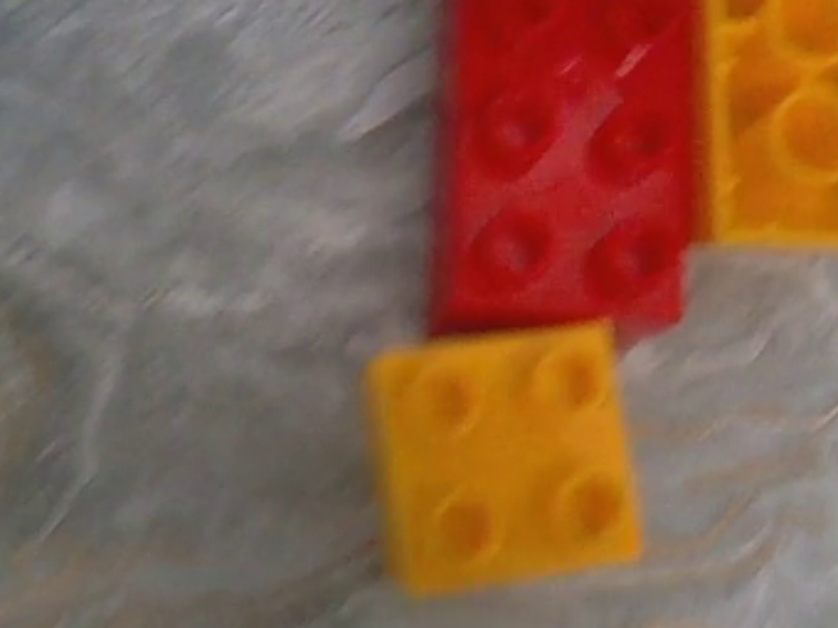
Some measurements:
Prompt: I'd like to know the width of the yellow lego seen at (508, 483). Report lengths in m. A rough figure will do. Answer in a sentence.
Response: My estimate is 0.03 m.

Prompt: In this picture, how far from the camera is the red lego seen at (568, 87), in m? A rough figure will do. Tell me briefly.
Response: Somewhere near 0.13 m.

Prompt: Depth estimate for the yellow lego seen at (508, 483), please. Report lengths in m. A rough figure will do. Answer in a sentence.
Response: It's 0.12 m away.

